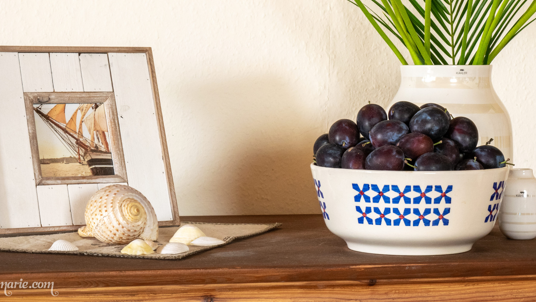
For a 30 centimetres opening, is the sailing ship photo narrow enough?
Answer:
Yes
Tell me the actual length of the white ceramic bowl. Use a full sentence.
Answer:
The physical length of the white ceramic bowl comes to roughly 18.7 centimetres.
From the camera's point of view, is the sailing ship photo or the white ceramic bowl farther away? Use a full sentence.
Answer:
Of the white ceramic bowl and the sailing ship photo, the more distant from the viewpoint is the sailing ship photo.
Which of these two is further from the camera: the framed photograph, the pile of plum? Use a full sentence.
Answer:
Given the framed photograph and the pile of plum, the farther one from the lens is the framed photograph.
